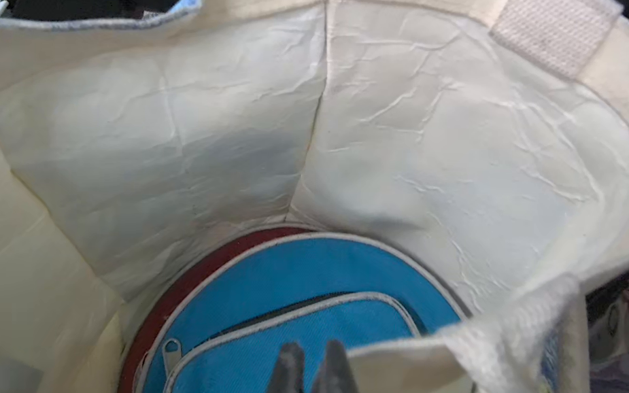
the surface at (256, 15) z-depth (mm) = 202
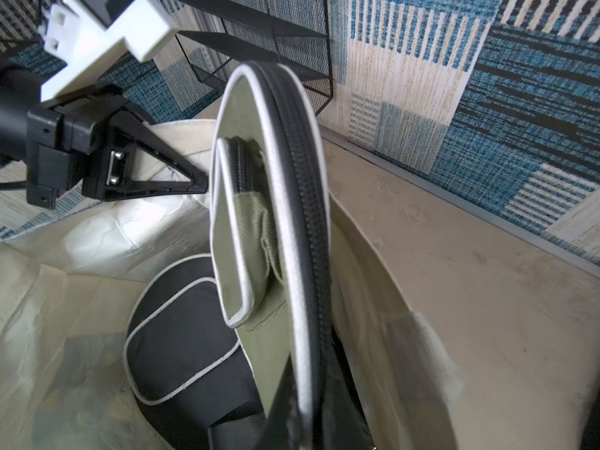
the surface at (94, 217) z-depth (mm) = 233
